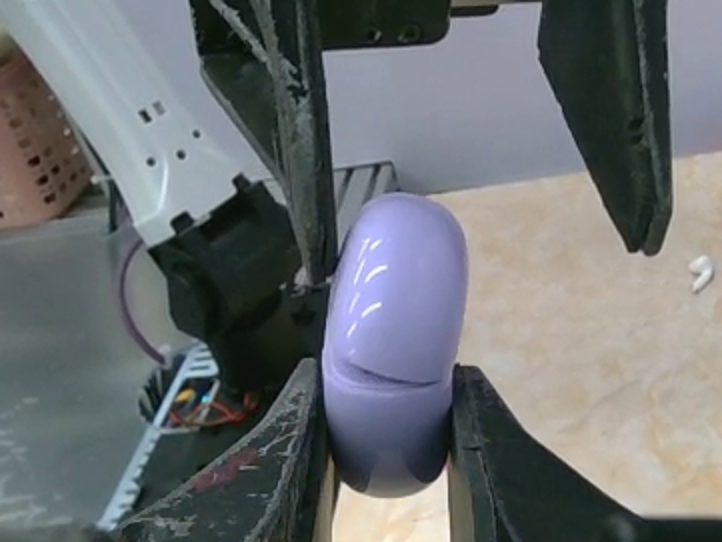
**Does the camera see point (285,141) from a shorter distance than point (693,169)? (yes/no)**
yes

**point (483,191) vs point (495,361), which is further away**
point (483,191)

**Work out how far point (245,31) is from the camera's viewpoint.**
164 mm

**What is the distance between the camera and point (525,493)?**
84 mm

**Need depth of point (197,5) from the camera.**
172 mm

